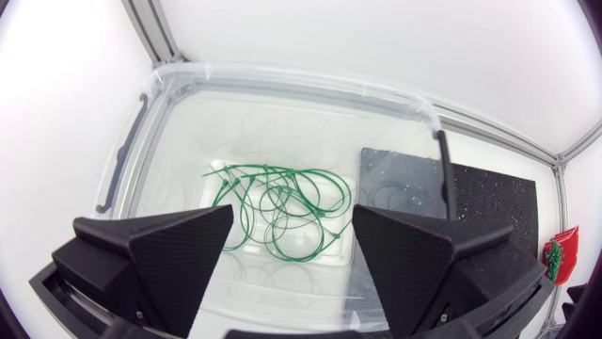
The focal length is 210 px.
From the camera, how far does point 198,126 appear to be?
255 millimetres

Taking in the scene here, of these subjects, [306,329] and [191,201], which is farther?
[191,201]

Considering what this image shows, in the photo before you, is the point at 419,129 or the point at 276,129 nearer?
the point at 419,129

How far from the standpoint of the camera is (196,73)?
176 millimetres

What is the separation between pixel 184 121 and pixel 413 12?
34.1 centimetres

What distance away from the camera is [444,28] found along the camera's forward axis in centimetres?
21.7

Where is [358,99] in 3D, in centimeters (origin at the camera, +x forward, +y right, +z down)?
(17.4, 5.8, -4.7)

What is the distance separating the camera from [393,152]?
21.4 cm

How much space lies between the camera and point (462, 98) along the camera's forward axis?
328mm

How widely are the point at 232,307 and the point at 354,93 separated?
0.302 meters

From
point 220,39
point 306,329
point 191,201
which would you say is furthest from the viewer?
point 220,39

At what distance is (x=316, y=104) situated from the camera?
191 millimetres

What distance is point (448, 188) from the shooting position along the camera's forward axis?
0.407 ft

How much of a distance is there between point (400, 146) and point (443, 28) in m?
0.213

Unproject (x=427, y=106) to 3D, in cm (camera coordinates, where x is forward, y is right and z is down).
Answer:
(15.6, 11.8, -4.1)

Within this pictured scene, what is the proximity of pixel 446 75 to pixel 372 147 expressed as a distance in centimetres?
23.5

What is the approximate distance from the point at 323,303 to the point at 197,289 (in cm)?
24.2

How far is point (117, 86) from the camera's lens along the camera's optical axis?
0.239 m

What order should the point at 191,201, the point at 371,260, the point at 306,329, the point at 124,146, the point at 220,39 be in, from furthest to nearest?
1. the point at 220,39
2. the point at 191,201
3. the point at 306,329
4. the point at 124,146
5. the point at 371,260

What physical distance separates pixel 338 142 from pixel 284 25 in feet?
0.646

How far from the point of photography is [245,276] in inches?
9.92

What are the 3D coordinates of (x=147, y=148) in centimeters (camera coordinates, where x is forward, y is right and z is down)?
(19.0, -15.4, -0.6)

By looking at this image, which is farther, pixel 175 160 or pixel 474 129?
pixel 474 129
